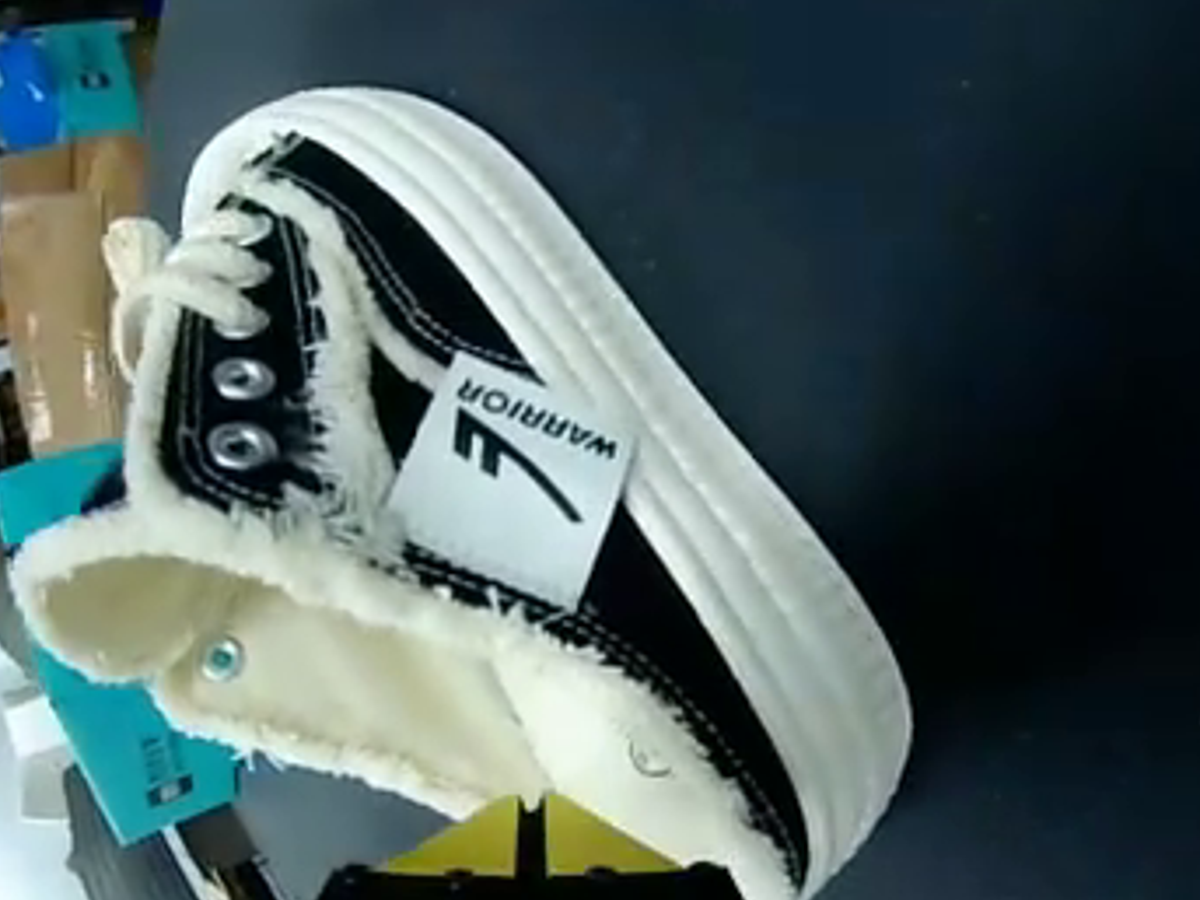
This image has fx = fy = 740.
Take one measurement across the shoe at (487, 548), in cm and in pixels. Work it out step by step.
True size ≈ 12.7 cm
Edge pixels: (394, 789), (598, 263)
Size in the image = √((598 - 394)² + (789 - 263)²) = 564 px
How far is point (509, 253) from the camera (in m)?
0.14
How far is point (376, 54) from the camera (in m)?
0.20
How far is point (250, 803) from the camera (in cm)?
69.2
